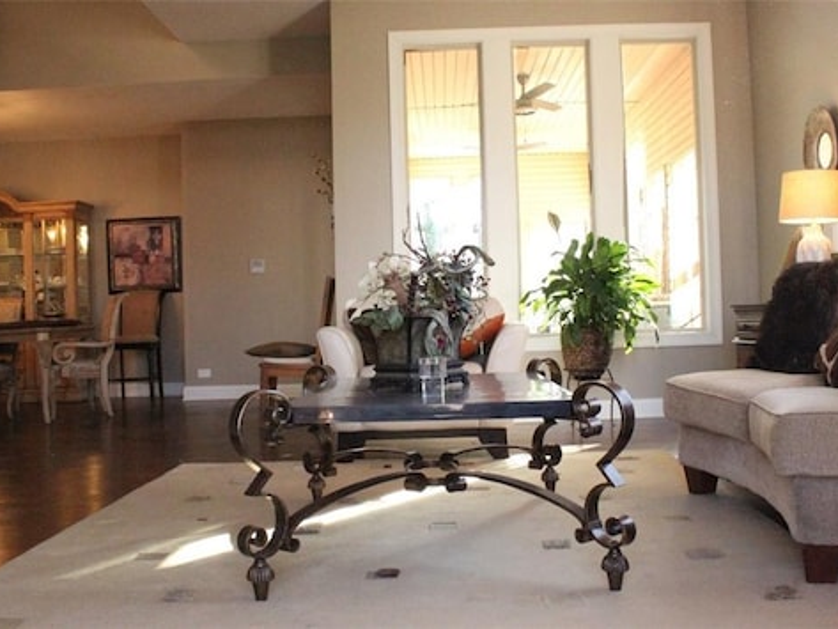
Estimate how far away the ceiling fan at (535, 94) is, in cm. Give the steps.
Edges: (514, 106), (561, 106)
Real size ≈ 32.5 cm
Apparent size = 561 − 514 = 47 px
Focal length ≈ 840 px
Distance = focal length × real size / apparent size = 840 × 32.5 / 47 = 580.9 cm
